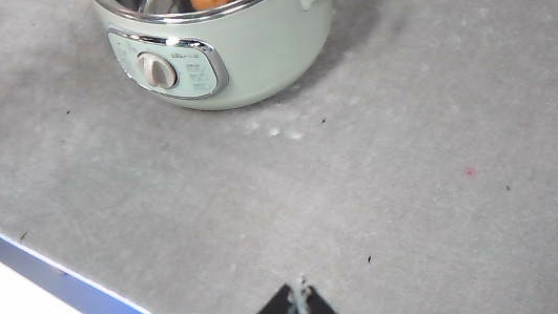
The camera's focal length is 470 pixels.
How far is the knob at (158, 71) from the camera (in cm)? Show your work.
Actual size ≈ 3.7 cm
Opposite edges: (149, 53), (167, 88)
Size in the image = √((167 − 149)² + (88 − 53)²) = 39 px
Depth = focal length × actual size / size in the image = 470 × 3.7 / 39 = 44.6 cm
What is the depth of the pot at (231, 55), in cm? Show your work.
Actual size ≈ 22.3 cm
Opposite edges: (106, 30), (329, 30)
Size in the image = 329 − 106 = 223 px
Depth = focal length × actual size / size in the image = 470 × 22.3 / 223 = 47.0 cm
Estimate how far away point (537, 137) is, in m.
0.466
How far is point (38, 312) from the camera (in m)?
0.445
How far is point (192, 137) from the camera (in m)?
0.514
